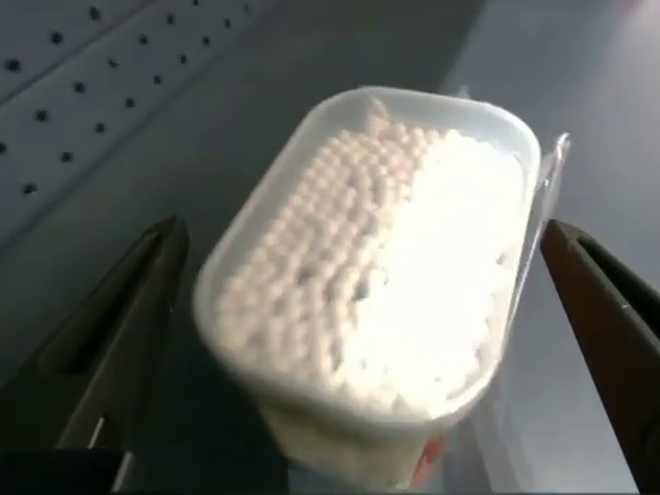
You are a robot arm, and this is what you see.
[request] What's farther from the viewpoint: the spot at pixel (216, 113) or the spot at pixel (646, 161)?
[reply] the spot at pixel (216, 113)
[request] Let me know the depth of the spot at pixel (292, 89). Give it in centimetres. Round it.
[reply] 28 cm
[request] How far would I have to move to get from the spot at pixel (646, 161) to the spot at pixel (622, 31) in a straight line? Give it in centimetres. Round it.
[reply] 12 cm
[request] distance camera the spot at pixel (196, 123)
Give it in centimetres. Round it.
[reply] 27 cm
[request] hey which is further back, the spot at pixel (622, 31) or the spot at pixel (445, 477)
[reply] the spot at pixel (622, 31)
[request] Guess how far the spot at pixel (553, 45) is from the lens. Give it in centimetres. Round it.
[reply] 28 cm
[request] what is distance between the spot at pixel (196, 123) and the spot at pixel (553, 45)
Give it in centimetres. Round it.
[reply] 22 cm
